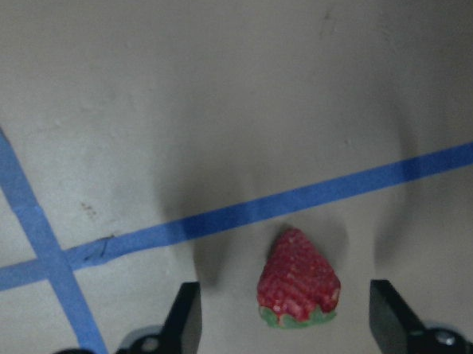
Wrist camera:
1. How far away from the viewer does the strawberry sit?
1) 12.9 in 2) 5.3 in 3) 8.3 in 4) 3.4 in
2)
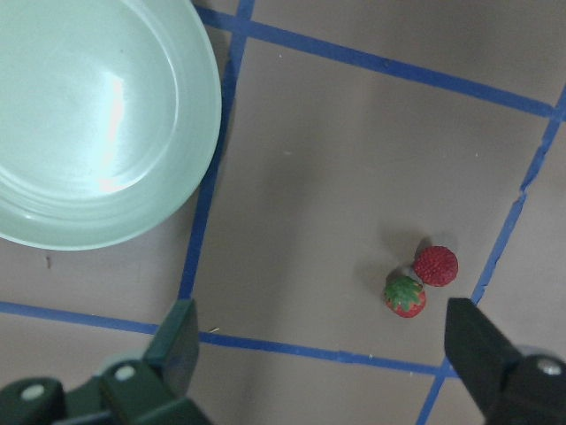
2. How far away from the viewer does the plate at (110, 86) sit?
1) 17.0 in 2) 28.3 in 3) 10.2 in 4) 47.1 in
3)
